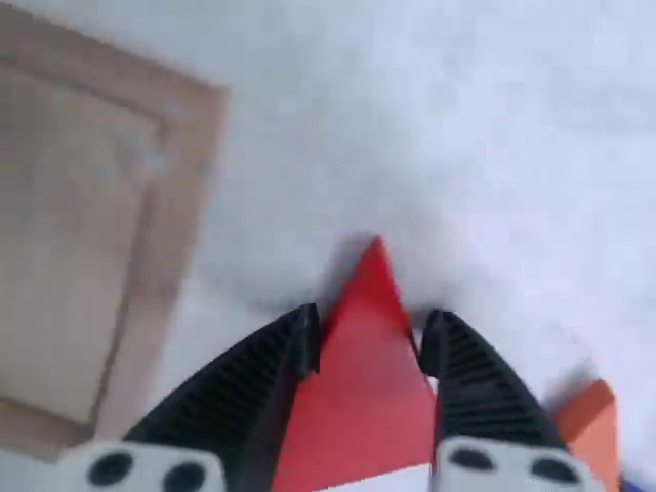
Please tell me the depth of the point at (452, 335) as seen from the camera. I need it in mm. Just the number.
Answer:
105
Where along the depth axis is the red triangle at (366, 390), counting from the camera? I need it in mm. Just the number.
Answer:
123
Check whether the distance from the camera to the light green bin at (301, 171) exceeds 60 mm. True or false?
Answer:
no light green bin in this image
